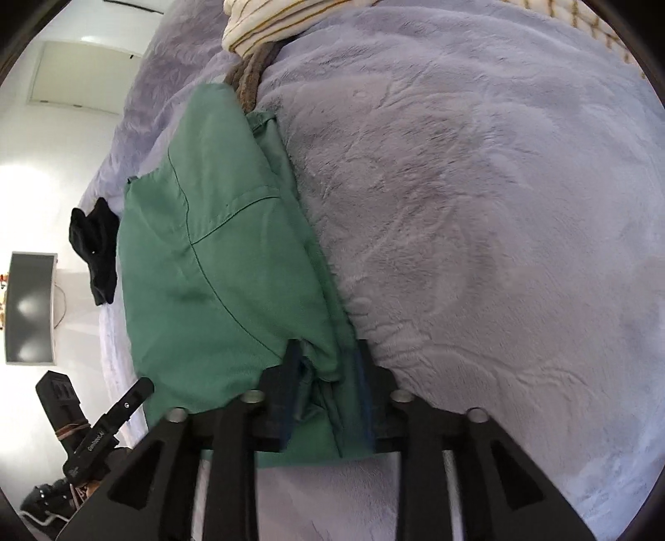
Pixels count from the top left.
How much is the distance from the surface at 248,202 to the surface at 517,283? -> 15 centimeters
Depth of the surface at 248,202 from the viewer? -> 15 centimeters
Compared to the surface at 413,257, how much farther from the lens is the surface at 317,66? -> 4 centimeters
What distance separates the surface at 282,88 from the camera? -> 18 centimeters
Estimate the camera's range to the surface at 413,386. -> 11 centimeters
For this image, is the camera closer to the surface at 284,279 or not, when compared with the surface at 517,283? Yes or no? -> no
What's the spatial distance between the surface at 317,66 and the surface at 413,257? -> 18 centimeters
